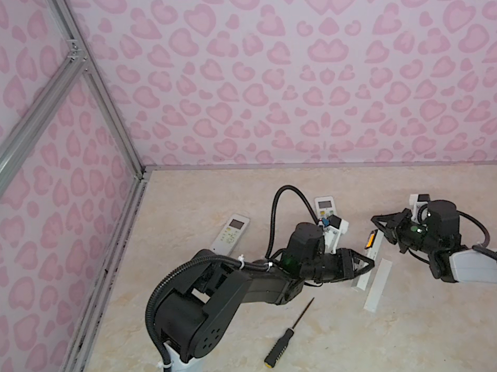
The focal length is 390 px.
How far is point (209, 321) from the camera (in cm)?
51.5
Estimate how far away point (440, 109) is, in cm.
111.4
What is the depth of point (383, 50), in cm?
98.5
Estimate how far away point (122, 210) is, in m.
1.172
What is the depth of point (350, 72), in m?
1.028
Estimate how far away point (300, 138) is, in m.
1.180
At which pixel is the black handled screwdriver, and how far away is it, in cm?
(279, 348), 85.4 cm
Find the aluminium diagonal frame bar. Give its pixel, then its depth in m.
(35, 115), 0.775 m
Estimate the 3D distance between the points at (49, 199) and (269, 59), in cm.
60.8
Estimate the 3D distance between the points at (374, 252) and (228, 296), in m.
0.464
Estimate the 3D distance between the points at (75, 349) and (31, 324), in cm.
14.9
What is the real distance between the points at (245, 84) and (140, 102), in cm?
29.5
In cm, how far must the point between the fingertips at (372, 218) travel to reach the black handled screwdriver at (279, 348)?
37.9
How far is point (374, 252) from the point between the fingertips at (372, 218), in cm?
10.5
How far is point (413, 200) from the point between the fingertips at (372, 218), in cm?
10.9
